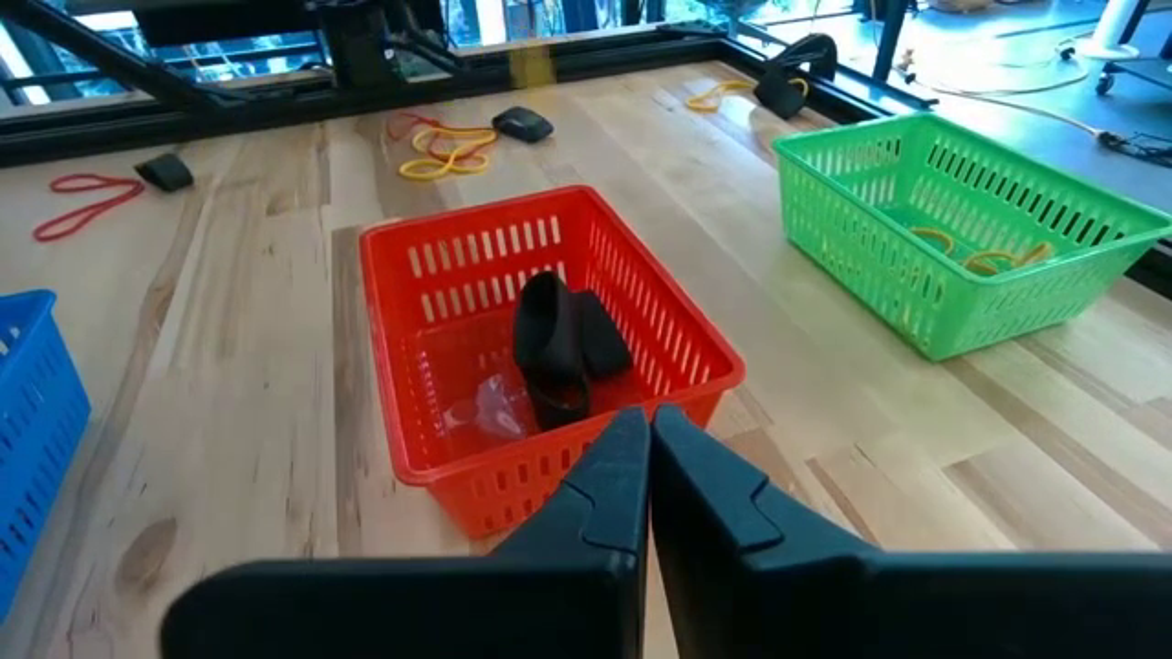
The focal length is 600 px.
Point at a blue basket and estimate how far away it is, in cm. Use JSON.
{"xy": [43, 394], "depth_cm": 22.8}
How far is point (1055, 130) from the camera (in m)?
2.530
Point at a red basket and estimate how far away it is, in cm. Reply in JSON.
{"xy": [449, 262], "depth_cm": 28.9}
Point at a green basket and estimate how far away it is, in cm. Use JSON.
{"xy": [885, 176], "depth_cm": 36.6}
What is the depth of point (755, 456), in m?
0.237
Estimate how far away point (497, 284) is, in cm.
30.3
